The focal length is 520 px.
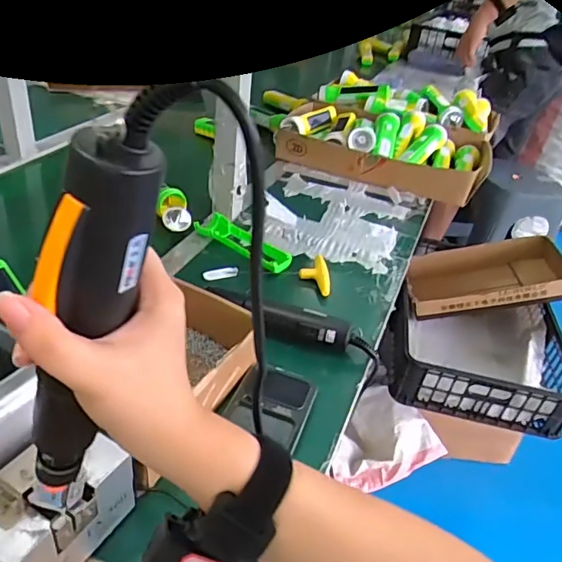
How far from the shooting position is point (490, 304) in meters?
1.300

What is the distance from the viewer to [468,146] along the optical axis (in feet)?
3.633

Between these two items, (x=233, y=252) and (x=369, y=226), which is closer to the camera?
(x=233, y=252)

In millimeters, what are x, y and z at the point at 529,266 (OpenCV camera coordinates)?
(675, -40, 1412)

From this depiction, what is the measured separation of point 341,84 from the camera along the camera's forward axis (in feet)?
4.187

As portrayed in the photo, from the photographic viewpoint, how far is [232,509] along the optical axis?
26.8 cm

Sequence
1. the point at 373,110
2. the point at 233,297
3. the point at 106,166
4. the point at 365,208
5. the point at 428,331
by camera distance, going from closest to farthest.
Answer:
the point at 106,166, the point at 233,297, the point at 365,208, the point at 373,110, the point at 428,331

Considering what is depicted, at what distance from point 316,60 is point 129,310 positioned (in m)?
2.329

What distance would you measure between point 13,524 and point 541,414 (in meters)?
1.072

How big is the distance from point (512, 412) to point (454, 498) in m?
0.355

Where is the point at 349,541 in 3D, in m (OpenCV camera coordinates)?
(0.035, 0.134, 0.268)

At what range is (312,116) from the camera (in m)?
1.129

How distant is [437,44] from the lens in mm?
1936

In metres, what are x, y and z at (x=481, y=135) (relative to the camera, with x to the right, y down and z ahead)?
(0.431, -0.312, 1.119)

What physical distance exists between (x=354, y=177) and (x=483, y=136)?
0.310 meters

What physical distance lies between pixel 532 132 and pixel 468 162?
1.078 meters

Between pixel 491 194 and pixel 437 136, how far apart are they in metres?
0.699

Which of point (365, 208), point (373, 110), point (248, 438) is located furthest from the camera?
point (373, 110)

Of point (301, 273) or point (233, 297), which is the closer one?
point (233, 297)

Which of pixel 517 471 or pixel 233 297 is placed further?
pixel 517 471

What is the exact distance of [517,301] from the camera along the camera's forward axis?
1.292 m

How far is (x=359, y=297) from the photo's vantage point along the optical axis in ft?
2.418

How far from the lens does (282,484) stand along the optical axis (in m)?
0.277
